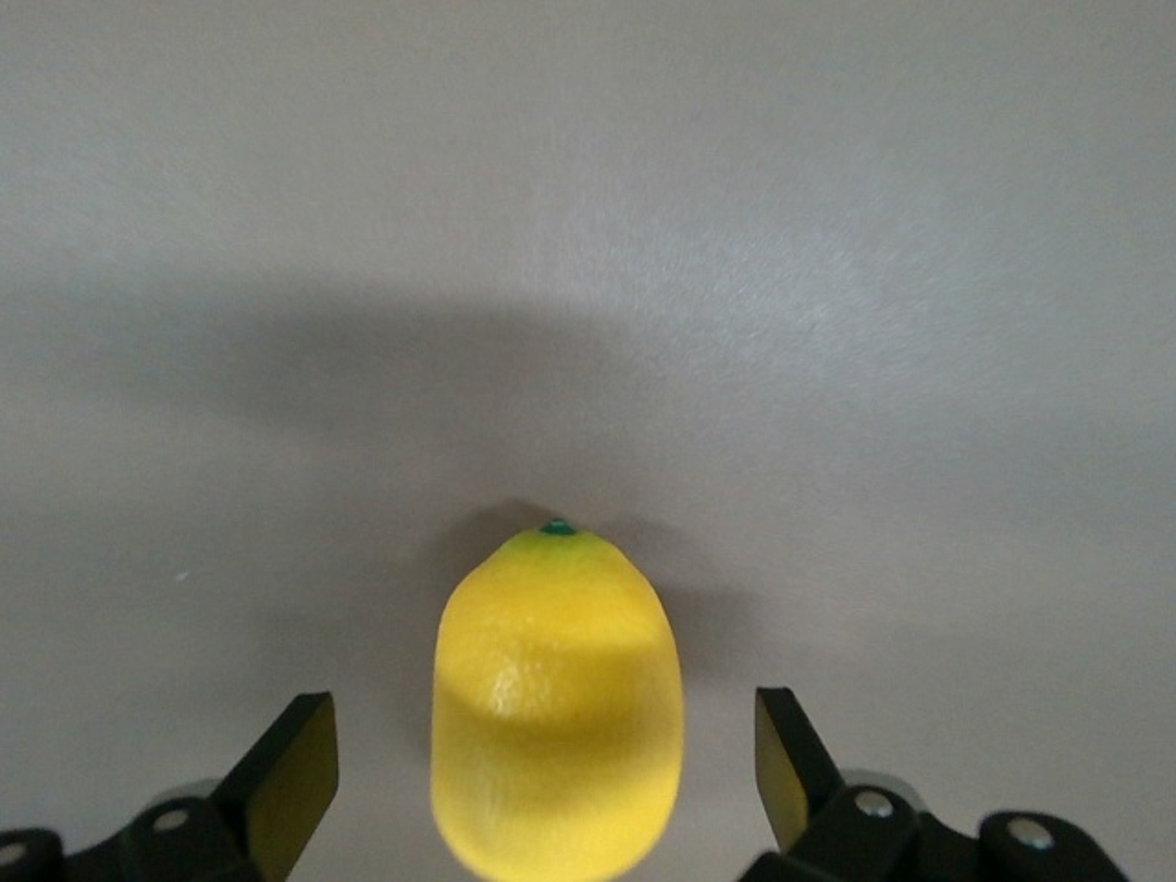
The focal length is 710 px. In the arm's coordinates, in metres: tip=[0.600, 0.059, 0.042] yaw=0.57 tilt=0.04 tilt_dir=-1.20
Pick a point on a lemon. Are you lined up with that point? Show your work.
Lemon: pixel (557, 699)
Where the gripper would land: (545, 702)
Gap right in the image ≈ 0.004 m
Gap up in the image ≈ 0.009 m
Image right, in the arm's axes = (cos(yaw), sin(yaw)) = (cos(0.57), sin(0.57)) = (0.842, 0.540)
Image up, in the arm's axes = (-sin(yaw), cos(yaw)) = (-0.540, 0.842)
Move = gap right × image right + gap up × image up = 0.004 × (0.842, 0.540) + 0.009 × (-0.540, 0.842) = (-0.001, 0.010) m
Target = tip + move = (0.600, 0.059) + (-0.001, 0.010) = (0.599, 0.069) m
Distance to move = √((-0.001)² + 0.010²) = 0.010 m
Lined up (within 0.02 m)? 0.010 < 0.02, so yes
